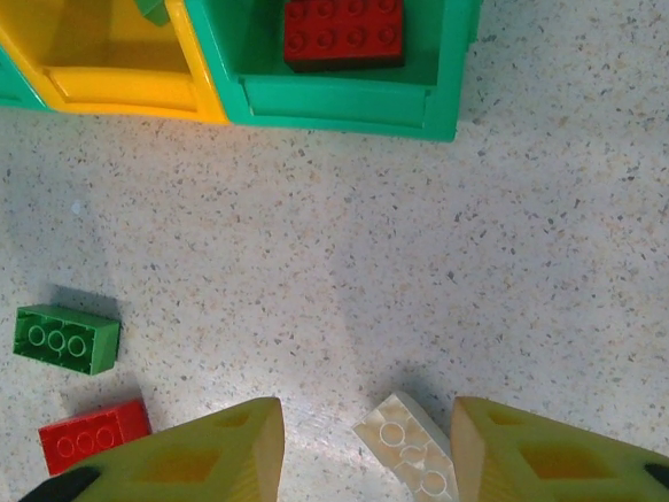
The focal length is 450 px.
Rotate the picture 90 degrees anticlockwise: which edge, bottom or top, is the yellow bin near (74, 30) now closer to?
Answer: Bottom
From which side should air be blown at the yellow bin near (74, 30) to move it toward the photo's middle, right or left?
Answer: Left
